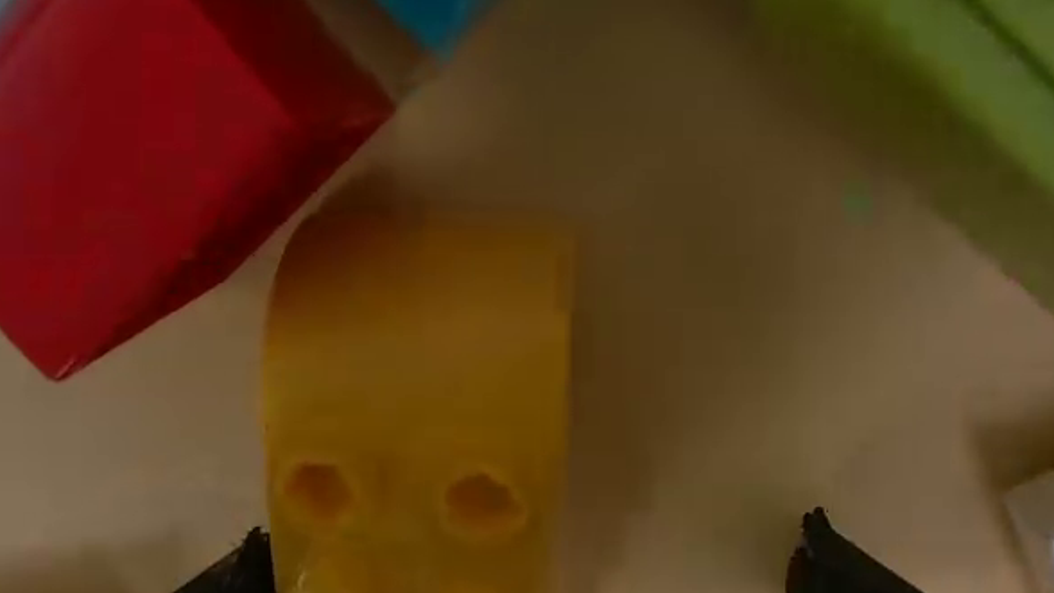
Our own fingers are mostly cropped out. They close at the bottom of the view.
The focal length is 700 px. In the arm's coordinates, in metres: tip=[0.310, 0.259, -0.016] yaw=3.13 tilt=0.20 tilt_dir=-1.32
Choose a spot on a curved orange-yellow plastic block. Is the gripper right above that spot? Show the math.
Curved orange-yellow plastic block: at (416, 352)
Where the gripper would land: (529, 572)
Offset right in the image ≈ -0.010 m
Offset up in the image ≈ 0.036 m
Image right, in the arm's axes = (cos(yaw), sin(yaw)) = (cos(3.13), sin(3.13)) = (-1.000, 0.012)
Image up, in the arm's axes = (-sin(yaw), cos(yaw)) = (-0.012, -1.000)
Move = offset right × image right + offset up × image up = -0.010 × (-1.000, 0.012) + 0.036 × (-0.012, -1.000) = (0.010, -0.036) m
New position = tip + move = (0.310, 0.259) + (0.010, -0.036) = (0.320, 0.223) m
Distance to move = √(0.010² + (-0.036)²) = 0.037 m
Lined up (within 0.02 m)? 0.037 ≥ 0.02, so no
